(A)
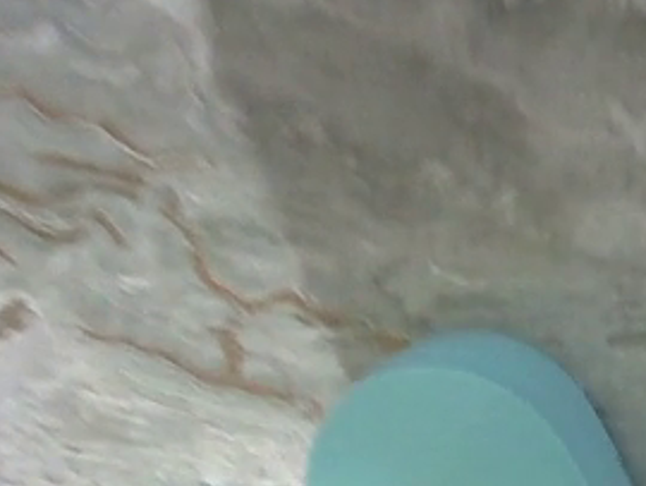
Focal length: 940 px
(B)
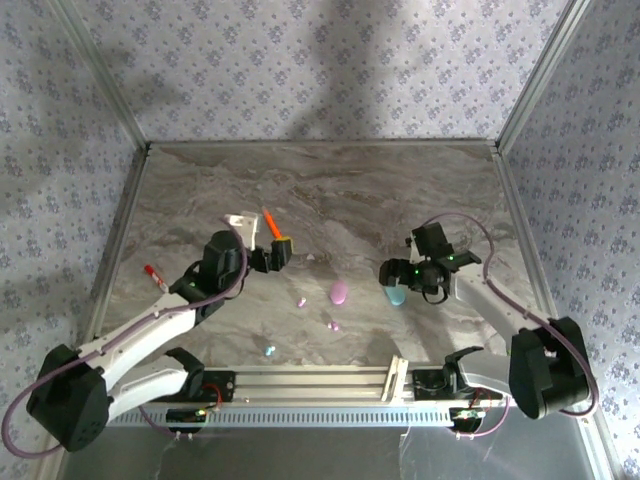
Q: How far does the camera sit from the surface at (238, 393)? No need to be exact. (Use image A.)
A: 16 cm
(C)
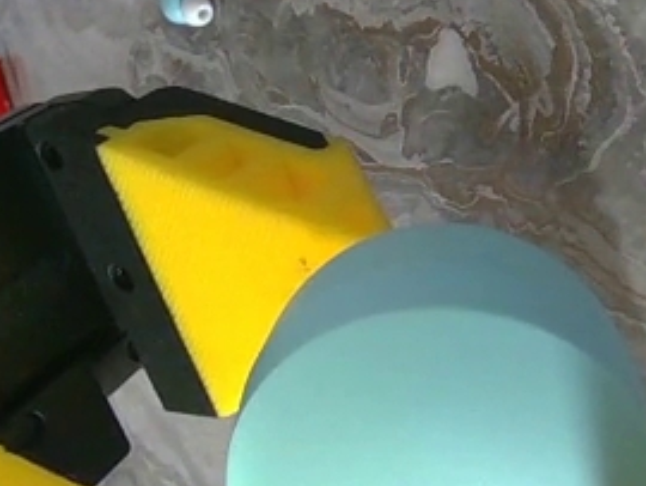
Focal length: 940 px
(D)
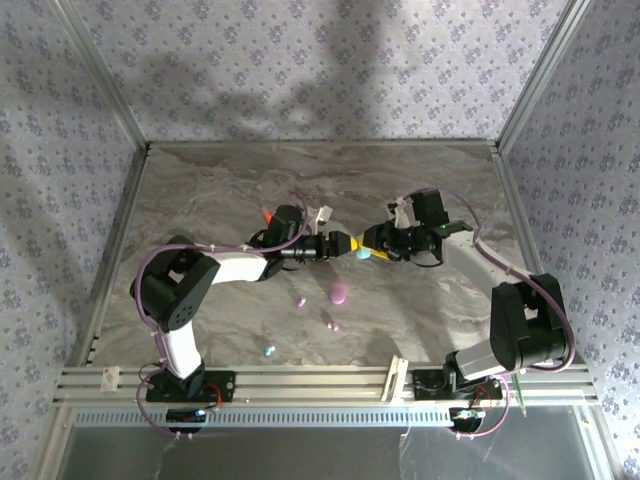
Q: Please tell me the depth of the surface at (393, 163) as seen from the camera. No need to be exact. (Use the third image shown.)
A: 28 cm
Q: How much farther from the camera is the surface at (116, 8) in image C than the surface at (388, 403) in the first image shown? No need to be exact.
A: 32 cm
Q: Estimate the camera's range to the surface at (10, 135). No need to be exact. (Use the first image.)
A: 17 cm
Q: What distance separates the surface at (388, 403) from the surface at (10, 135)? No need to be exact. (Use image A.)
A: 9 cm
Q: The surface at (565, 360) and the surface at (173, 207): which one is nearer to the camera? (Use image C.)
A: the surface at (565, 360)
